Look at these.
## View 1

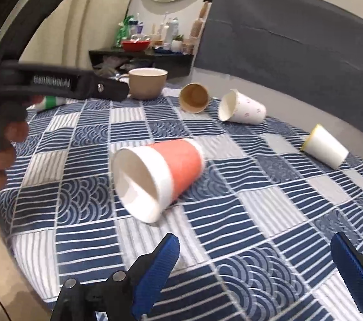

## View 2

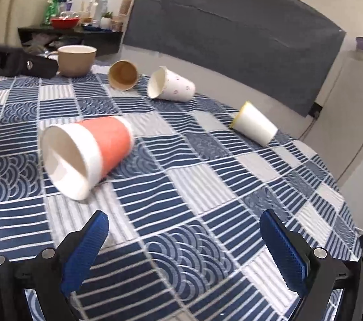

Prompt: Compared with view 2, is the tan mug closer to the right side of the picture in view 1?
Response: yes

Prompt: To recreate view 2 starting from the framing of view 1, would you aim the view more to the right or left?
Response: right

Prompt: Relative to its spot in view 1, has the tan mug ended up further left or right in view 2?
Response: left

